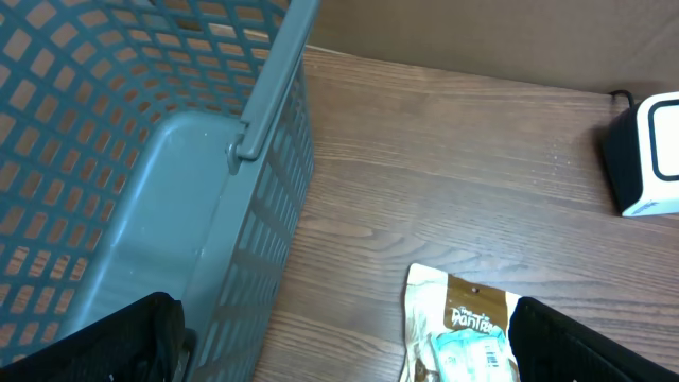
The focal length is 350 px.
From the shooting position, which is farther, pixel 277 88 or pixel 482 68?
pixel 482 68

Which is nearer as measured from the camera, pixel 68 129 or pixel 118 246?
pixel 68 129

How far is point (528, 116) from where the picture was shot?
1.531ft

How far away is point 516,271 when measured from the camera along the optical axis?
0.405m

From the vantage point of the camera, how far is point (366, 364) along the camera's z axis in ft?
1.271

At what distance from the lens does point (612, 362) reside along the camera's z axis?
0.062 meters

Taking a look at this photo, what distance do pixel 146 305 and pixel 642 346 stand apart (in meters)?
0.490

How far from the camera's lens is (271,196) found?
260 mm

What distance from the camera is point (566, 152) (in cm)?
44.5

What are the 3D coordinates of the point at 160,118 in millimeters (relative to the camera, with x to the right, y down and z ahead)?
(-246, -101, 467)

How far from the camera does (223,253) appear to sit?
6.21 inches

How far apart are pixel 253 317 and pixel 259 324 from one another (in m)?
0.039

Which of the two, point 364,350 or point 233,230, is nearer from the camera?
point 233,230

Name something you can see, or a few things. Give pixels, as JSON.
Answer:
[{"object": "grey mesh basket", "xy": [159, 159]}]

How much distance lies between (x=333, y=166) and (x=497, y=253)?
23.2 centimetres

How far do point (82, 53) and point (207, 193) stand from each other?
197 mm

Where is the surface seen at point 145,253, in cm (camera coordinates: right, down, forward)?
(-24.3, 7.6, 42.7)

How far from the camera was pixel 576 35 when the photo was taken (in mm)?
398
